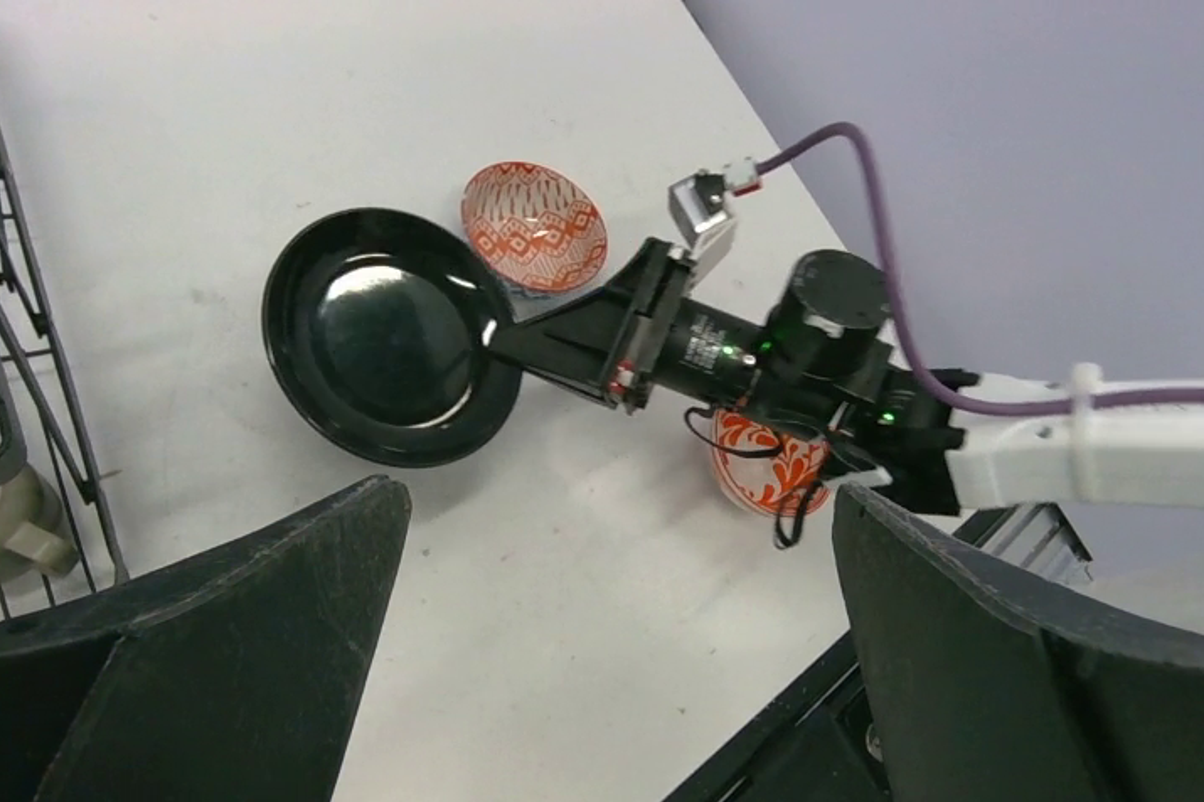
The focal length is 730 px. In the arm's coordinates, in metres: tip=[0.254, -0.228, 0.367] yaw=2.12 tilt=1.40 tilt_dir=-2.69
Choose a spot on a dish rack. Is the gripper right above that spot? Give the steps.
Dish rack: pixel (2, 379)
Spot straight below the gripper: (353, 688)
Gap right in the picture ≈ -0.141 m
Gap up in the picture ≈ 0.049 m
Picture right, in the arm's axes = (cos(yaw), sin(yaw)) = (cos(2.12), sin(2.12)) = (-0.522, 0.853)
Picture up, in the arm's axes = (-sin(yaw), cos(yaw)) = (-0.853, -0.522)
Move = gap right × picture right + gap up × picture up = -0.141 × (-0.522, 0.853) + 0.049 × (-0.853, -0.522) = (0.032, -0.146) m
Goal = tip + move = (0.254, -0.228) + (0.032, -0.146) = (0.286, -0.374) m
Distance to move = √(0.032² + (-0.146)²) = 0.149 m
Lined up (within 0.02 m)? 0.149 ≥ 0.02, so no
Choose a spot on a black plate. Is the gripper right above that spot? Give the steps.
Black plate: pixel (384, 302)
Spot straight below the gripper: (353, 688)
Gap right in the picture ≈ -0.035 m, after correcting for the viewing angle (in raw pixels, the point is right of the landing spot)
Gap up in the picture ≈ 0.195 m
Picture right, in the arm's axes = (cos(yaw), sin(yaw)) = (cos(2.12), sin(2.12)) = (-0.522, 0.853)
Picture up, in the arm's axes = (-sin(yaw), cos(yaw)) = (-0.853, -0.522)
Move = gap right × picture right + gap up × picture up = -0.035 × (-0.522, 0.853) + 0.195 × (-0.853, -0.522) = (-0.148, -0.132) m
Goal = tip + move = (0.254, -0.228) + (-0.148, -0.132) = (0.106, -0.360) m
Distance to move = √((-0.148)² + (-0.132)²) = 0.198 m
Lined up (within 0.02 m)? 0.198 ≥ 0.02, so no
